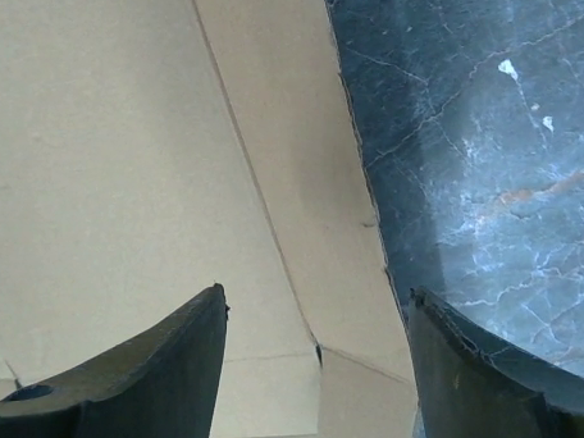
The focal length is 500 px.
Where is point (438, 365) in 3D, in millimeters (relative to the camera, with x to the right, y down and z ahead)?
(34, 34, 111)

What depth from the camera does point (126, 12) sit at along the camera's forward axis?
0.183 meters

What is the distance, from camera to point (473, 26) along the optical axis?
16.2cm

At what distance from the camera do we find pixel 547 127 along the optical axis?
0.172 m

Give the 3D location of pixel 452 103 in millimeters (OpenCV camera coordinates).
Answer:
(57, -41, 175)

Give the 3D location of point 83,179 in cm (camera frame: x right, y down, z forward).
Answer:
(-8.9, -1.6, 21.9)

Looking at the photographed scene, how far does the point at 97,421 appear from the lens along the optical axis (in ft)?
0.216

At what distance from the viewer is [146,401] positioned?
0.084m

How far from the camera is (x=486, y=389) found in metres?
0.079

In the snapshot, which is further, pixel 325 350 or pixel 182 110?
pixel 325 350

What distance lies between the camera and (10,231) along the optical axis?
0.788ft

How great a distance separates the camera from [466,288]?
0.209 meters

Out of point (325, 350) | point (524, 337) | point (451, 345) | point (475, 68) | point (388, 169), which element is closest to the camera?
point (451, 345)

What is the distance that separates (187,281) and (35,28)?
11.7cm

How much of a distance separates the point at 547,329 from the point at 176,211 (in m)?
0.170

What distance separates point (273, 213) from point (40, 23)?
0.111 meters

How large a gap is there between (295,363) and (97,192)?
12.2 centimetres

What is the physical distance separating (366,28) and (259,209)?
0.268ft

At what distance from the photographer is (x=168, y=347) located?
9.8 centimetres

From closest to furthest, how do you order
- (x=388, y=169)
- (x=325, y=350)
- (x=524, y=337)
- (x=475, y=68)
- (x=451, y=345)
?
(x=451, y=345), (x=475, y=68), (x=388, y=169), (x=524, y=337), (x=325, y=350)

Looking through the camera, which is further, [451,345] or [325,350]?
[325,350]

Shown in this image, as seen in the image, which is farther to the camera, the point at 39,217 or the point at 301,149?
the point at 39,217

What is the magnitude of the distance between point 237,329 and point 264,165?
3.46 inches
